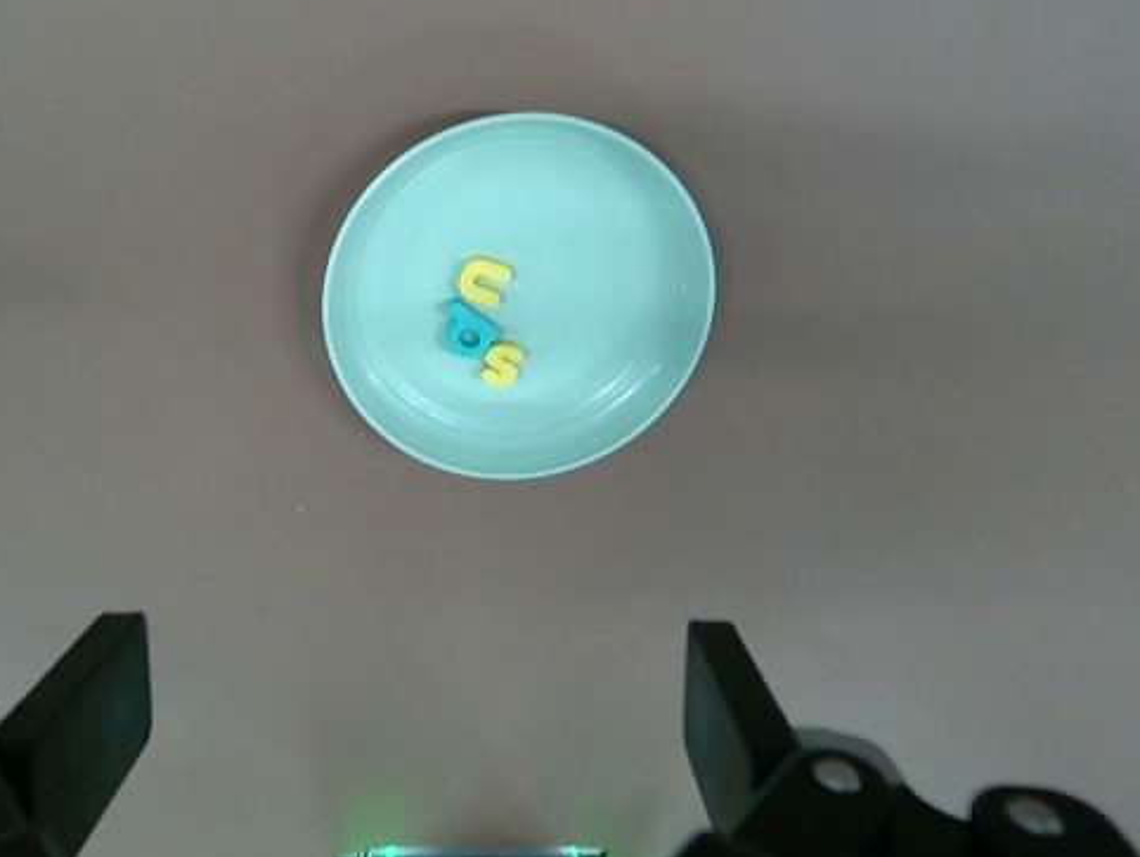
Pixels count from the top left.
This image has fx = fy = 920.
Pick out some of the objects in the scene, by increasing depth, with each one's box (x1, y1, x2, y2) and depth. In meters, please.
yellow letter: [459, 258, 513, 308]; 0.468 m
turquoise plate: [322, 114, 714, 478]; 0.479 m
yellow letter: [482, 341, 525, 386]; 0.485 m

